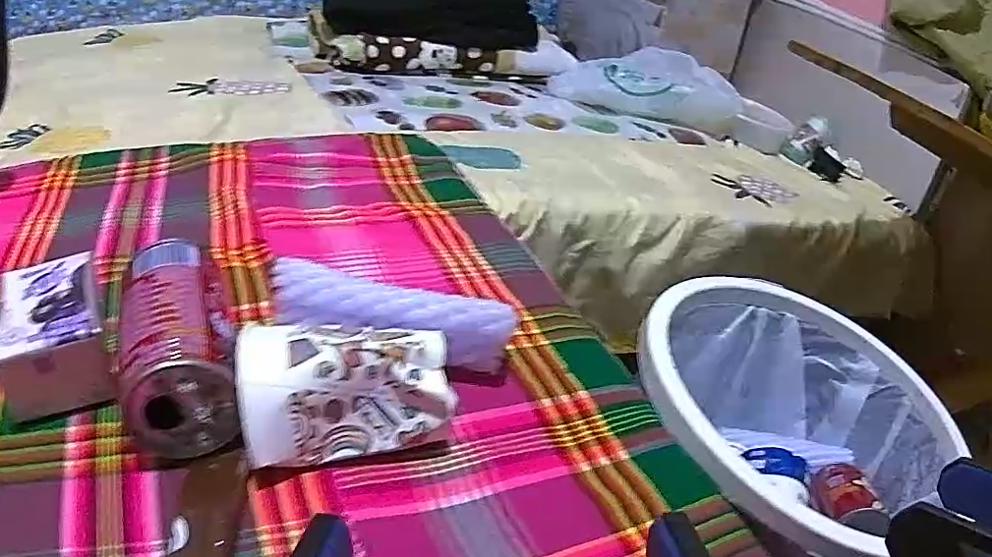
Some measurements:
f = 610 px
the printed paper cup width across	0.05m
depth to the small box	0.19m
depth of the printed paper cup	0.21m
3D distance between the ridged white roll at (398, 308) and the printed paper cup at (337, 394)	0.06m
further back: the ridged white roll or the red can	the ridged white roll
